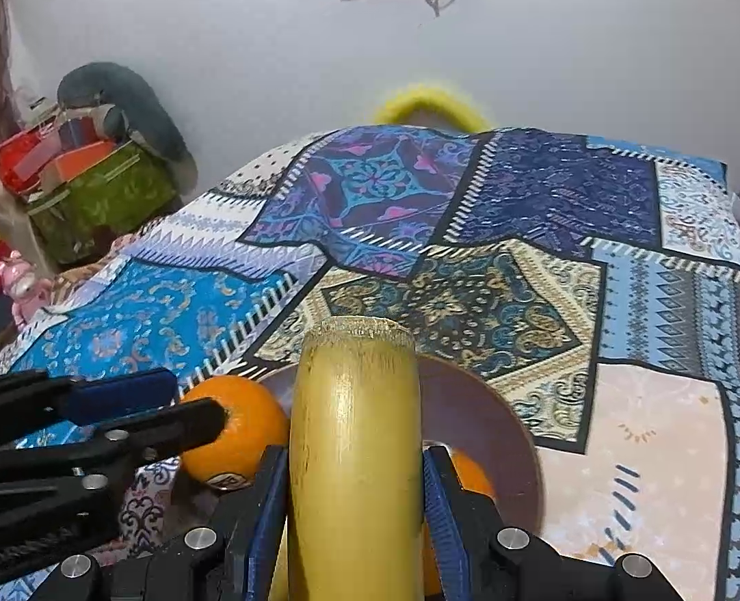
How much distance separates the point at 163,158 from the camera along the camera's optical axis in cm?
137.8

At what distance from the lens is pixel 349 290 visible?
35.3cm

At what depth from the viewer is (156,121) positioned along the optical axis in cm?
126.4

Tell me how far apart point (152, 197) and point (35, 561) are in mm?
1593

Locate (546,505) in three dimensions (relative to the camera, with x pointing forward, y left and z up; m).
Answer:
(0.175, -0.088, -0.097)

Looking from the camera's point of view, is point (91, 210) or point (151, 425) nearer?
point (151, 425)

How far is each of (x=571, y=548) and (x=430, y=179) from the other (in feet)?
1.27

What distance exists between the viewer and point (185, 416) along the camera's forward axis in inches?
5.57

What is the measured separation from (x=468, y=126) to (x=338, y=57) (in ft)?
1.41

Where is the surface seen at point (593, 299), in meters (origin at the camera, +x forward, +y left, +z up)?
(0.287, -0.167, 0.005)

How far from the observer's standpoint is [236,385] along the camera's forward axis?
0.21 metres

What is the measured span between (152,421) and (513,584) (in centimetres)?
12.5

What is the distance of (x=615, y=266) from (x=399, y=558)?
12.07 inches

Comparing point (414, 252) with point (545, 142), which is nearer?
point (414, 252)

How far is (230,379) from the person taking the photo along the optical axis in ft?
0.70

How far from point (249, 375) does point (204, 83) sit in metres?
1.34

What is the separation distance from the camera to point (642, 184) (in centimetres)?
35.6

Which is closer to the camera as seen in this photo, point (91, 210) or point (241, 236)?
point (241, 236)

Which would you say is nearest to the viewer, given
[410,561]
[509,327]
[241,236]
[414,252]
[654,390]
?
[410,561]

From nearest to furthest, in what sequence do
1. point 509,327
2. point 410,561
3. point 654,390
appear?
point 410,561 → point 654,390 → point 509,327

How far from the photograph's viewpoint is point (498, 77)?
102.3 centimetres

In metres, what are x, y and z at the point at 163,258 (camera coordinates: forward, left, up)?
(0.437, 0.232, 0.053)

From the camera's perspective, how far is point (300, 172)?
0.47 meters
